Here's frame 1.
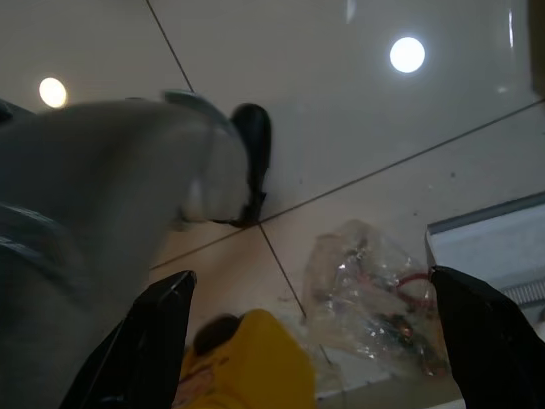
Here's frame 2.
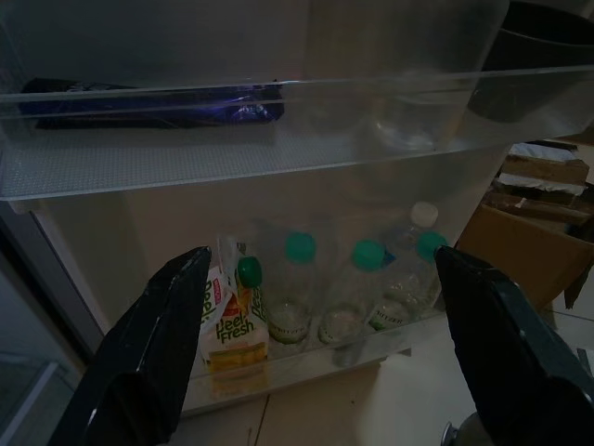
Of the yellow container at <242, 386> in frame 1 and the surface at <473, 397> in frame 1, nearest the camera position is the surface at <473, 397> in frame 1.
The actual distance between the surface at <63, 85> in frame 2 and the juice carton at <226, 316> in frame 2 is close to 22 cm.
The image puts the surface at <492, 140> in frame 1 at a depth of 58 cm.
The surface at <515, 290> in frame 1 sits 56 cm from the camera.
